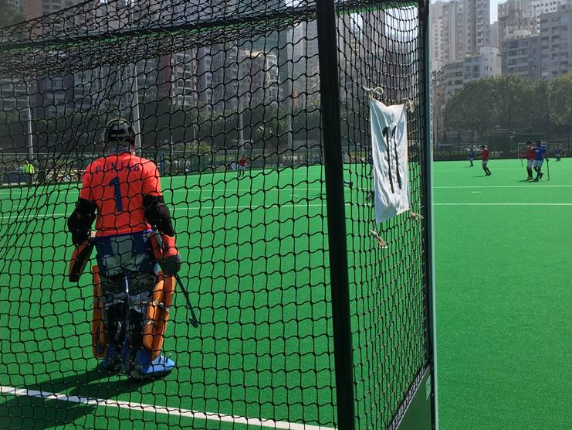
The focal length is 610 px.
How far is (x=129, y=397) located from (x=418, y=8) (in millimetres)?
3206

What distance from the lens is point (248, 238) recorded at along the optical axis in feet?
40.4

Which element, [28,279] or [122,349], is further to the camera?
[28,279]

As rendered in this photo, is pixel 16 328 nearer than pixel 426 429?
No

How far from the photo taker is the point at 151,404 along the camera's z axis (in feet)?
13.8

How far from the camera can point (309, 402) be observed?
13.6 feet

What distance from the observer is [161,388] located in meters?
4.51

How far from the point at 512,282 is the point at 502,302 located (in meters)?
1.01

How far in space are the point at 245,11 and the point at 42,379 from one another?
124 inches

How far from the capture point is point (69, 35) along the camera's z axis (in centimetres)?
438

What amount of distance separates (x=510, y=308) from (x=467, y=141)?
225ft

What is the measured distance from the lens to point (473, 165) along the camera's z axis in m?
43.3

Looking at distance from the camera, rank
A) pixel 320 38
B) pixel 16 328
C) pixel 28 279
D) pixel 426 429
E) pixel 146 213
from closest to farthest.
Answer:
pixel 320 38 → pixel 426 429 → pixel 146 213 → pixel 16 328 → pixel 28 279

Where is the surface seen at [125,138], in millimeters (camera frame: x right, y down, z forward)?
(-1170, -556, 4488)

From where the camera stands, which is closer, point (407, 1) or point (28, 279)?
point (407, 1)

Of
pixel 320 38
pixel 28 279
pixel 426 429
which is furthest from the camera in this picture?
pixel 28 279

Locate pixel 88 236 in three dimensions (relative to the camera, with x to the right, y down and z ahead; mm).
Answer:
(-1482, 158, 4654)

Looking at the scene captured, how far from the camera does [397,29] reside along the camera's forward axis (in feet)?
11.6

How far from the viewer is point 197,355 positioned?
5.29 metres

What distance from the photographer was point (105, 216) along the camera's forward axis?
447cm

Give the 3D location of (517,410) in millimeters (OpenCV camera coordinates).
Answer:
(1447, 1217, 3840)

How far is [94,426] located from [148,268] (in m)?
1.17

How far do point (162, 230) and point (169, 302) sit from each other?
2.14ft
